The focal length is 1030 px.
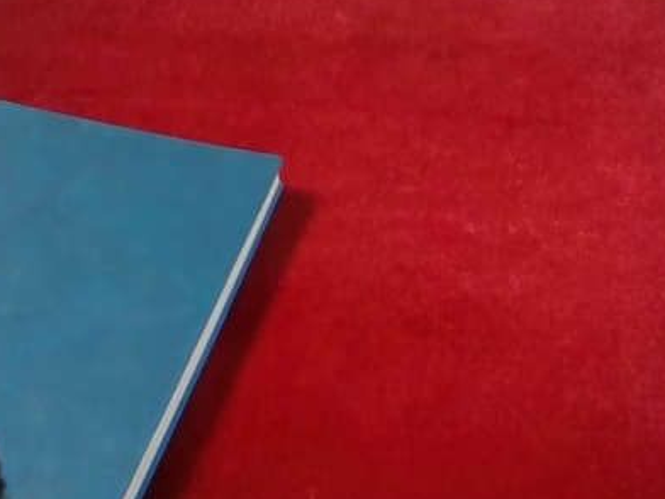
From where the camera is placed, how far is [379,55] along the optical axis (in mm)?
538

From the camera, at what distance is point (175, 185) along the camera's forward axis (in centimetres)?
46.1

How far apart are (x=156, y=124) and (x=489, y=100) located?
166 mm

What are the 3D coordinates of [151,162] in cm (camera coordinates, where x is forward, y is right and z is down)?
(47.0, -8.2, -4.0)

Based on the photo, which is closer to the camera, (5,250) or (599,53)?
(5,250)

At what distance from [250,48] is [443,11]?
108 mm

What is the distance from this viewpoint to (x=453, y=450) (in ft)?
1.297

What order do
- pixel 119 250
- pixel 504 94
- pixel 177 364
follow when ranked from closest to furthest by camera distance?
pixel 177 364, pixel 119 250, pixel 504 94

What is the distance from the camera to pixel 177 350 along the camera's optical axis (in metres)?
0.408

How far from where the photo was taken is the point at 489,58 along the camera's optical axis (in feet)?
1.748

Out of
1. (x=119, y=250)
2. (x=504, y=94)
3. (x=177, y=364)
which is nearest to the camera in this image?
(x=177, y=364)

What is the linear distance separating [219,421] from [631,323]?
17.3 cm

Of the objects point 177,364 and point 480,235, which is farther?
point 480,235

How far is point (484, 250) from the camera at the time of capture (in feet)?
1.491

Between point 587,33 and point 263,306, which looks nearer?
point 263,306

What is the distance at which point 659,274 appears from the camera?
0.442m

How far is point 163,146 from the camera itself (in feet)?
1.560

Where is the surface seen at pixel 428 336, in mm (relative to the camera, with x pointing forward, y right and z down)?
(427, 40, 36)

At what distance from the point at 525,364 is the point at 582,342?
1.05 inches

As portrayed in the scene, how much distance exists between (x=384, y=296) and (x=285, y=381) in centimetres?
5.8

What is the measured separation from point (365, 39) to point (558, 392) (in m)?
0.229

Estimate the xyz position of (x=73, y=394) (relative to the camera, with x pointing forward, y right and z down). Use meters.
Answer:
(0.397, -0.097, 0.055)

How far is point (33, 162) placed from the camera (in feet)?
1.552
